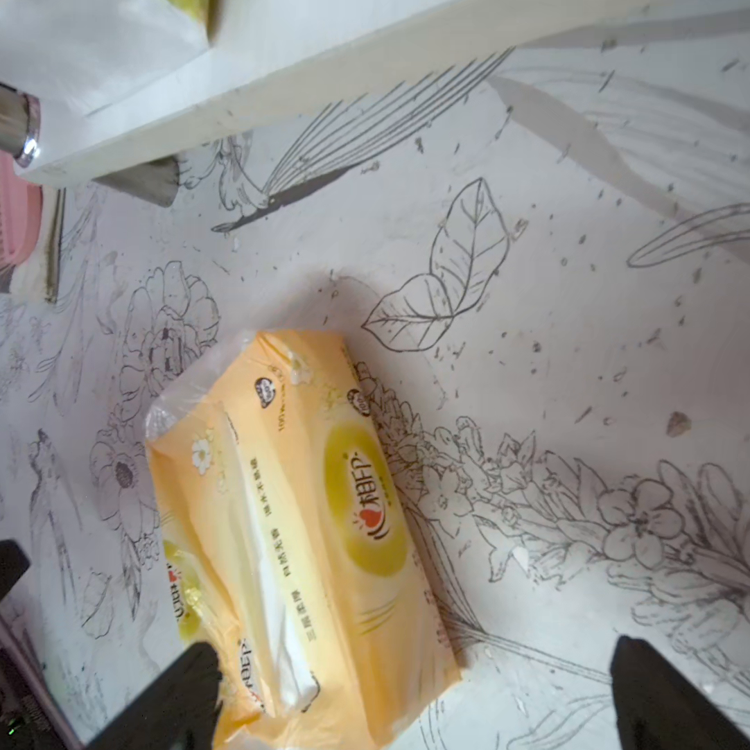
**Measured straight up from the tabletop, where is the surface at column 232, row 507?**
0.045 meters

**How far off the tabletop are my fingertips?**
0.059 meters

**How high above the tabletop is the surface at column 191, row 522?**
0.044 meters

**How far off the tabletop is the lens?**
0.139 meters

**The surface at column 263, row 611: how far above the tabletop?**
0.044 meters

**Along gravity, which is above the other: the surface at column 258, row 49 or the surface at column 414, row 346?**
The surface at column 258, row 49

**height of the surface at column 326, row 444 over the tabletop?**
0.035 meters

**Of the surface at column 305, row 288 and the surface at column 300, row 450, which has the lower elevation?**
The surface at column 305, row 288

